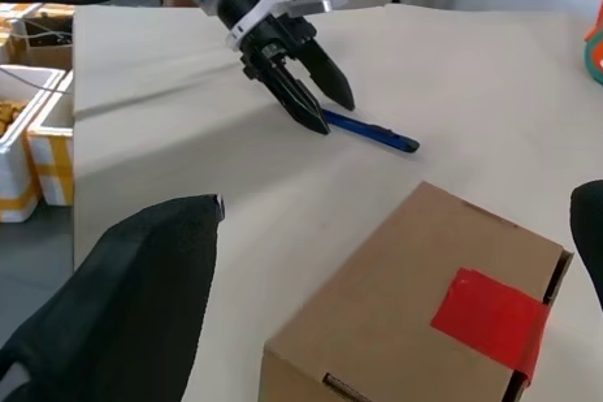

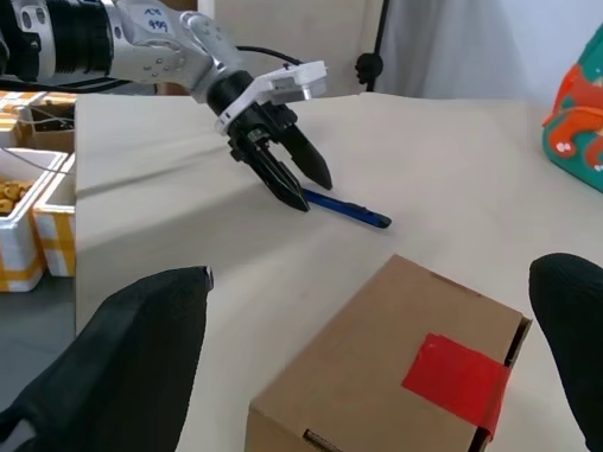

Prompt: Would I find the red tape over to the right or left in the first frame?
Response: right

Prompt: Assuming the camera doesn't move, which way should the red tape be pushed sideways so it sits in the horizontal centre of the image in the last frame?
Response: left

